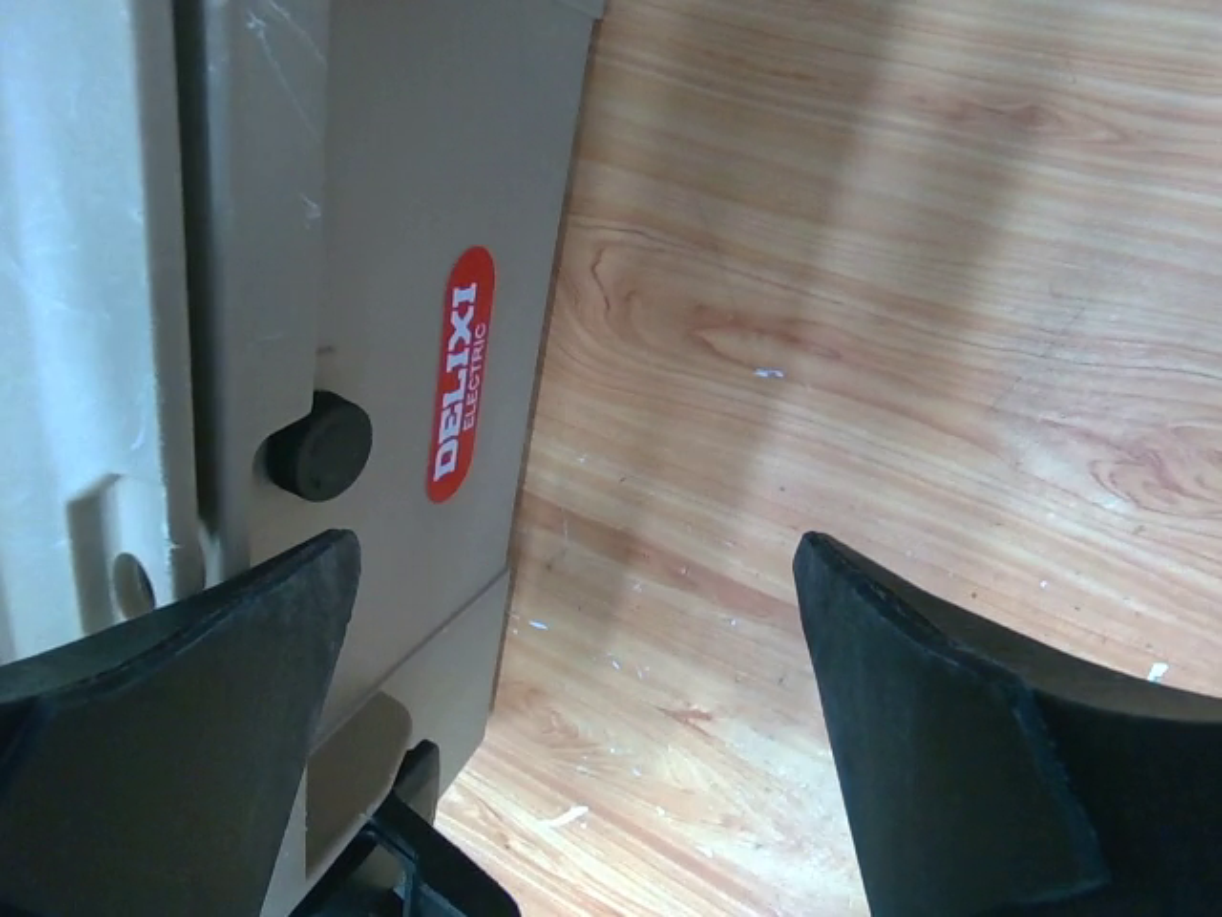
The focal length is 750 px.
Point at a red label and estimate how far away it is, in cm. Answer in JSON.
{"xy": [459, 371], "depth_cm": 21.2}
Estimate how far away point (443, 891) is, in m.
0.18
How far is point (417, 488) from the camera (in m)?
0.21
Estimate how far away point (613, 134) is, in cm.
24.1
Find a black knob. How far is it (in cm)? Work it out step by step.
Location: (317, 444)
Endpoints: (281, 488), (361, 409)
Size in pixels = √((361 - 281)² + (488 - 409)²) = 112 px
Actual size ≈ 2.3 cm
Depth = focal length · actual size / size in pixels = 750 · 2.3 / 112 = 15.4 cm
